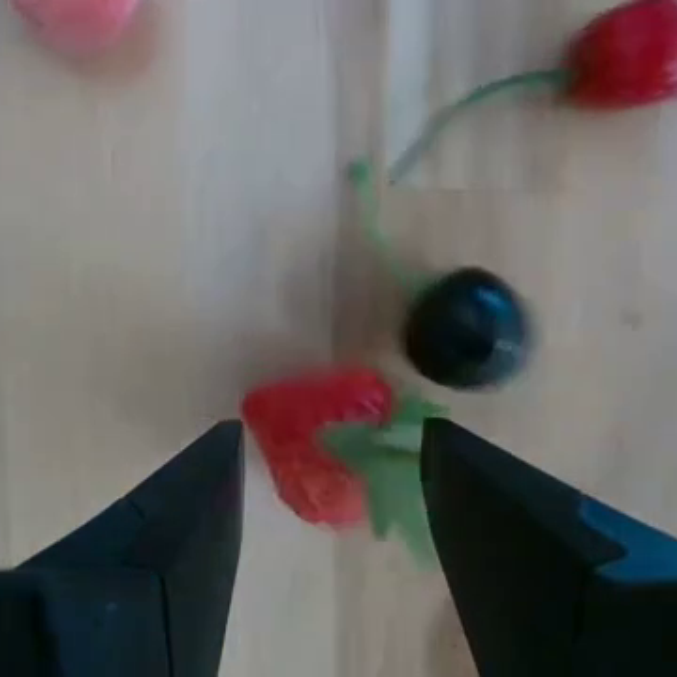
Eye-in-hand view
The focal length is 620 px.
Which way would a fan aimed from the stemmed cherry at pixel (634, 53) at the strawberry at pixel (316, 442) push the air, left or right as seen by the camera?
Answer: Left
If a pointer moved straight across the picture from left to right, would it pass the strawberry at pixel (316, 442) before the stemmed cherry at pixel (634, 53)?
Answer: Yes
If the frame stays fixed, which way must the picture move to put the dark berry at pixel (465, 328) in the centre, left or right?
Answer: Left
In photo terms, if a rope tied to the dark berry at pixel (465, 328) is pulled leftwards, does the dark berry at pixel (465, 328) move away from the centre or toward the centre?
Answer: Toward the centre
